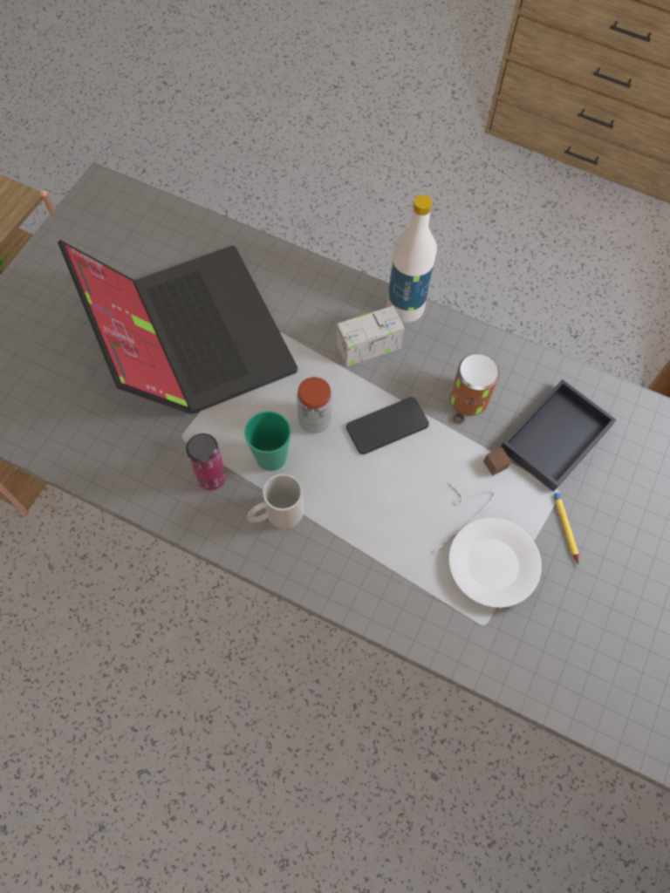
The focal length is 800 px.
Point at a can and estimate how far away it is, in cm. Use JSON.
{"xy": [474, 384], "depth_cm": 139.8}
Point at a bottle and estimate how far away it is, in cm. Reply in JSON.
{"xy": [413, 263], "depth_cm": 141.3}
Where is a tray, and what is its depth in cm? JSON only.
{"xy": [557, 434], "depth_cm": 147.7}
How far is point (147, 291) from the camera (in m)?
1.584
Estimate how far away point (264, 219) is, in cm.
282.6
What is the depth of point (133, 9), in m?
3.270
